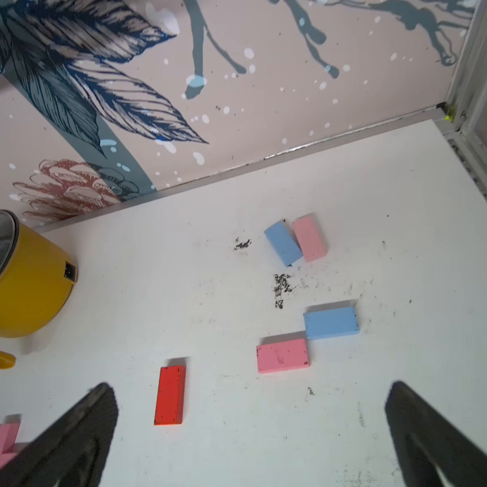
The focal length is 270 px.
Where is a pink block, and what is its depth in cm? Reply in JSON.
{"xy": [283, 356], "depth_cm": 32.2}
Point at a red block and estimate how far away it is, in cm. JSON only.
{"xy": [173, 374], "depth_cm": 34.7}
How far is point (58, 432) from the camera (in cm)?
7.1
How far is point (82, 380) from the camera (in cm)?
39.4
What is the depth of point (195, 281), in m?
0.420
